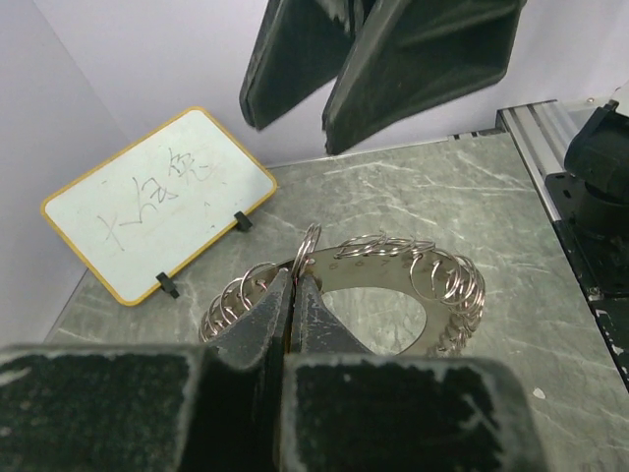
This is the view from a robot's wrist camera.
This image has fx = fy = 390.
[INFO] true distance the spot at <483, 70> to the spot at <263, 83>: 79 millimetres
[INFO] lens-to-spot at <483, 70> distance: 138 millimetres
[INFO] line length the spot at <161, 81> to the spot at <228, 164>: 212 millimetres
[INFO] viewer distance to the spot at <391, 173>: 630 millimetres
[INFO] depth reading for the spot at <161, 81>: 682 millimetres
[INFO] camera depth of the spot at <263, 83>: 131 millimetres
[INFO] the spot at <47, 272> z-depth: 605 millimetres
